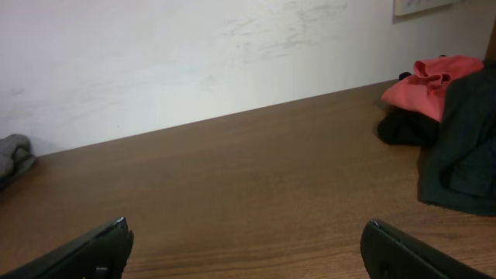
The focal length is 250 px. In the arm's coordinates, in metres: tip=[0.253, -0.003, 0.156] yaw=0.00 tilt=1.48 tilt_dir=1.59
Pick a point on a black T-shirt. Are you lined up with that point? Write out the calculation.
Black T-shirt: pixel (465, 147)
Spot straight below the gripper: below the picture
Gap right in the picture ~ 0.259 m
Gap up in the picture ~ 0.216 m
Picture right, in the arm's axes = (cos(yaw), sin(yaw)) = (cos(0.00), sin(0.00)) = (1.000, 0.000)
Picture up, in the arm's axes = (-sin(yaw), cos(yaw)) = (0.000, 1.000)
Move = gap right * picture right + gap up * picture up = 0.259 * (1.000, 0.000) + 0.216 * (0.000, 1.000) = (0.259, 0.216) m
Goal = tip + move = (0.253, -0.003) + (0.259, 0.216) = (0.512, 0.213) m
Distance to move = sqrt(0.259**2 + 0.216**2) = 0.337 m
Lined up (within 0.02 m)? 0.337 >= 0.02, so no
